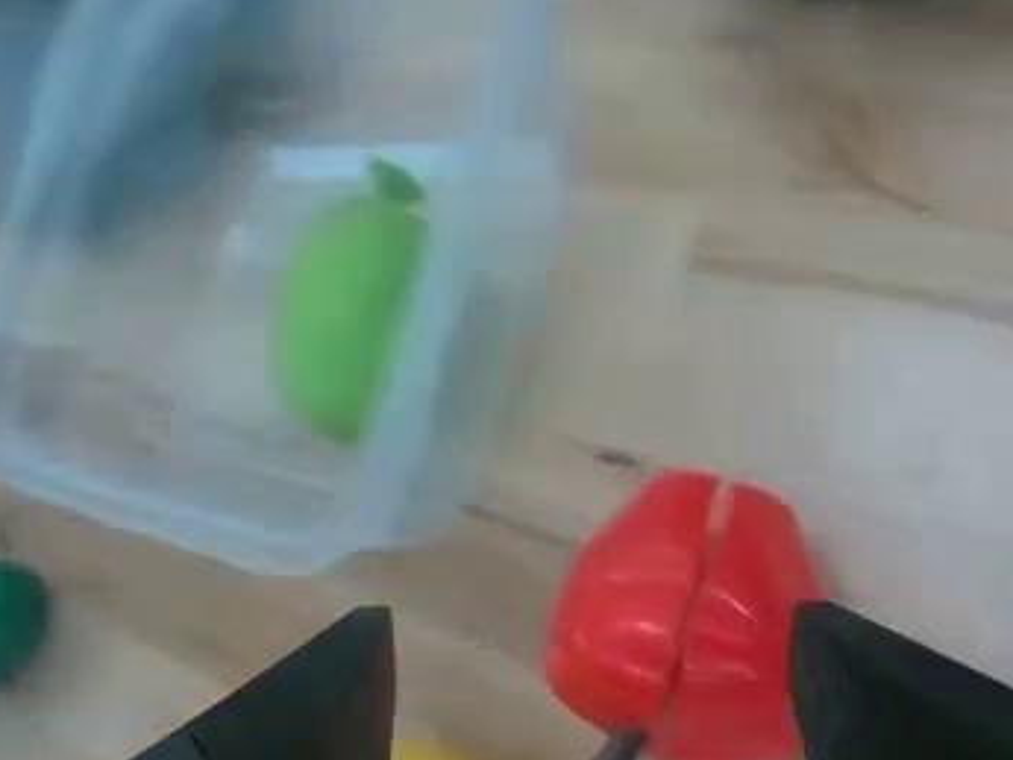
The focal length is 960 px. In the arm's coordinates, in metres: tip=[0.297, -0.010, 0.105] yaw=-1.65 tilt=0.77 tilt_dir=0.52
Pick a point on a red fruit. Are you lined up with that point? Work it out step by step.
Red fruit: pixel (679, 655)
Going straight down, the gripper lands at: (767, 672)
Gap right in the picture ≈ -0.014 m
Gap up in the picture ≈ 0.004 m
Picture right, in the arm's axes = (cos(yaw), sin(yaw)) = (cos(-1.65), sin(-1.65)) = (-0.079, -0.997)
Picture up, in the arm's axes = (-sin(yaw), cos(yaw)) = (0.997, -0.079)
Move = gap right · picture right + gap up · picture up = -0.014 · (-0.079, -0.997) + 0.004 · (0.997, -0.079) = (0.005, 0.014) m
Target = tip + move = (0.297, -0.010) + (0.005, 0.014) = (0.302, 0.004) m
Distance to move = √(0.005² + 0.014²) = 0.015 m
Lined up (within 0.02 m)? 0.015 < 0.02, so yes
